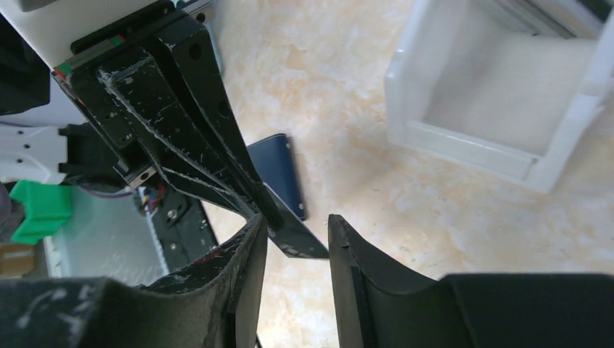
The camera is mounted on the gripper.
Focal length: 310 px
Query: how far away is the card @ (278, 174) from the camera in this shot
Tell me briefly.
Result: That's 35.8 cm.
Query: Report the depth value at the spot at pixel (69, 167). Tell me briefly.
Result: It's 38.4 cm away.
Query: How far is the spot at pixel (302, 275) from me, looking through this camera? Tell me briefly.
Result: It's 35.3 cm away.
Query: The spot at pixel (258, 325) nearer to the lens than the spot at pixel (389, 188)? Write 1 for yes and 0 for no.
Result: 0
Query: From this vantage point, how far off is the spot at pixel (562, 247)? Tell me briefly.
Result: 22.4 cm.
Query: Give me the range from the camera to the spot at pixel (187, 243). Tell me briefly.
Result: 47.0 cm, roughly.
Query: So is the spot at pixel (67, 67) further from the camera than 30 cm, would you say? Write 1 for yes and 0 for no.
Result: 0
